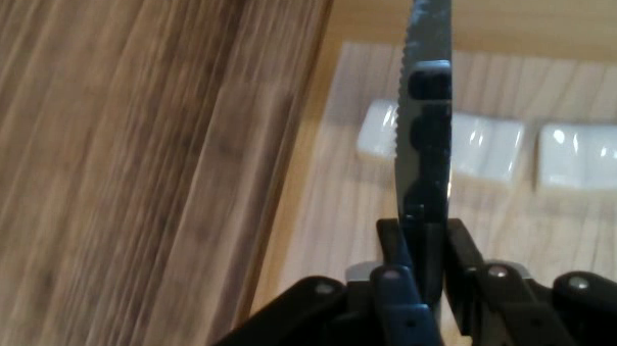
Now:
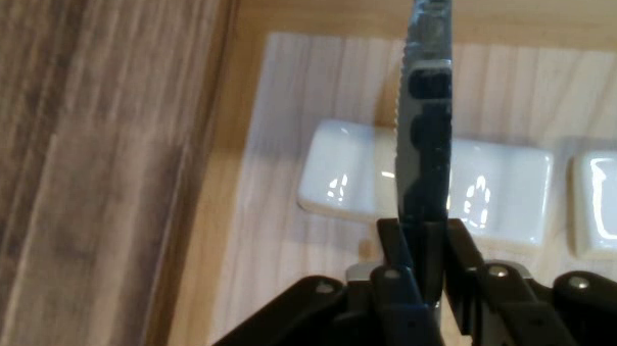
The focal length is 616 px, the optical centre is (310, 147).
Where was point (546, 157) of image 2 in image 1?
[519, 127]
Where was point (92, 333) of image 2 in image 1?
[240, 193]
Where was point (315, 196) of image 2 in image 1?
[366, 150]
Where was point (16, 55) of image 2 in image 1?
[199, 43]
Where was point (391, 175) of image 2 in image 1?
hidden
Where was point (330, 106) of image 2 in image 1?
[381, 91]
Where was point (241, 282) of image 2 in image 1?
[315, 204]
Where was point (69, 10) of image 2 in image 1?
[231, 18]
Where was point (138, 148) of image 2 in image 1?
[268, 96]
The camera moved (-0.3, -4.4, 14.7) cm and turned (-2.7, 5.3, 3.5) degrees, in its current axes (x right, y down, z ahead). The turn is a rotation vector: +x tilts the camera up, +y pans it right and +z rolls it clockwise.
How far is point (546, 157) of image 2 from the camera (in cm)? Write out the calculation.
Match in image 1: (519, 127)
Lens distortion: small
Without the rotation = (519, 127) rotated by (2.7, -5.3, -3.5) degrees = (455, 88)
Shift in x = 455 - 546 = -91 px
Pixels from centre = 455 - 310 = 145 px
Depth = (focal length * move right - pixels from centre * move ahead) / shift = (616 * (-0.3) - 145 * 14.7) / (-91) = (-184.8 - 2131.5) / (-91) = -2316.3 / (-91) = 25.5 cm
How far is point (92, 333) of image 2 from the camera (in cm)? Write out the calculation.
Match in image 1: (240, 193)
Lens distortion: small
Without the rotation = (240, 193) rotated by (2.7, -5.3, -3.5) degrees = (184, 170)
Shift in y = 170 - 333 = -163 px
Pixels from centre = 170 - 147 = 23 px
Depth = (focal length * move down - pixels from centre * move ahead) / shift = (616 * (-4.4) - 23 * 14.7) / (-163) = (-2710.4 - 338.1) / (-163) = -3048.5 / (-163) = 18.7 cm
